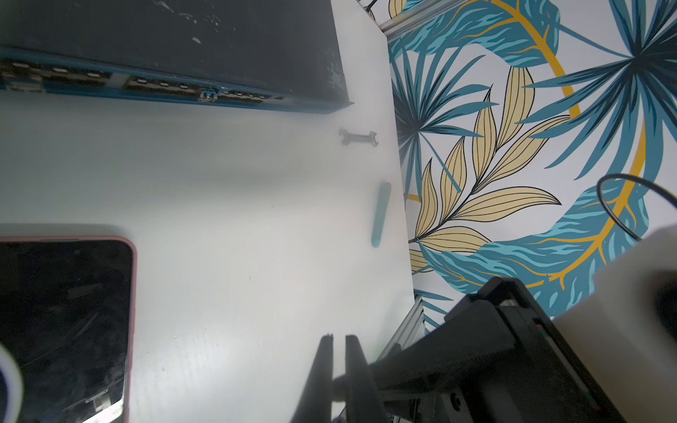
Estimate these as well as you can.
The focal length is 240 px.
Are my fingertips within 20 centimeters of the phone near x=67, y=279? Yes.
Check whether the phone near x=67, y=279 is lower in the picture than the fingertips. No.
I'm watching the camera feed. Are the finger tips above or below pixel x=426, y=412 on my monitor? Above.
